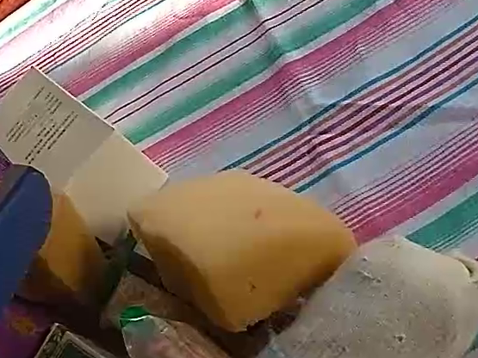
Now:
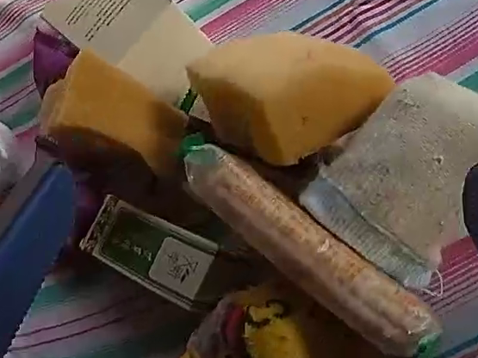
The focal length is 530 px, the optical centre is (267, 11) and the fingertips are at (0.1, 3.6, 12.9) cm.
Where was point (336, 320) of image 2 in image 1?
out of view
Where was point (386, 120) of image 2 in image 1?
[342, 293]
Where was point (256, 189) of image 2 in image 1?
out of view
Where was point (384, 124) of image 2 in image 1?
[340, 297]
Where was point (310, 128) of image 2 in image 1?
[259, 294]
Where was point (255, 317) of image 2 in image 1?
out of view
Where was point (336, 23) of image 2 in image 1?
[293, 154]
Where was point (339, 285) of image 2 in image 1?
out of view
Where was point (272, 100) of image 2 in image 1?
[215, 271]
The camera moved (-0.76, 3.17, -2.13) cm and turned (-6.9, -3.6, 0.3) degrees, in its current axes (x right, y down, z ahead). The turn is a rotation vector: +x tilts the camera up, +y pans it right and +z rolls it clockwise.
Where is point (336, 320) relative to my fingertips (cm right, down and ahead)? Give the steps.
Match in image 1: out of view, so can't triangulate
Depth ≈ 14.9 cm
Right of the camera ≈ 2.2 cm
Down from the camera ≈ 10.0 cm
From the fingertips = (right, down, depth) - fingertips = (2.2, 10.0, 14.9) - (0.1, 3.6, 12.9) = (2.1, 6.4, 2.0) cm
Would the fingertips close on that exact spot? no
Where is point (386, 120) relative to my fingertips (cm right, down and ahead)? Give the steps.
Match in image 1: (342, 293)
Lens distortion: too large to triangulate
Depth ≈ 17.3 cm
Right of the camera ≈ 4.0 cm
Down from the camera ≈ 3.7 cm
From the fingertips = (right, down, depth) - fingertips = (4.0, 3.7, 17.3) - (0.1, 3.6, 12.9) = (3.9, 0.1, 4.4) cm
Would the fingertips close on that exact spot? no
